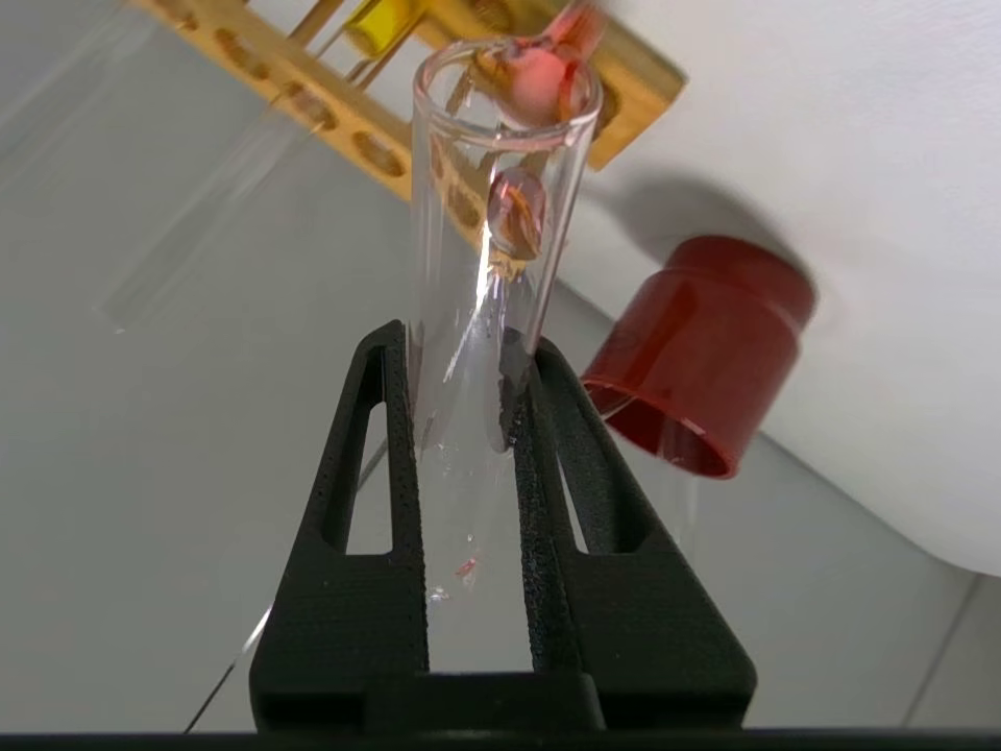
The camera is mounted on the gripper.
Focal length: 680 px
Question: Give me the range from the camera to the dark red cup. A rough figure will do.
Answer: 28 centimeters

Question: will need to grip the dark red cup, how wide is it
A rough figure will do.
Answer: 7 centimeters

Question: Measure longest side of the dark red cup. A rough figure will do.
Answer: 11 centimeters

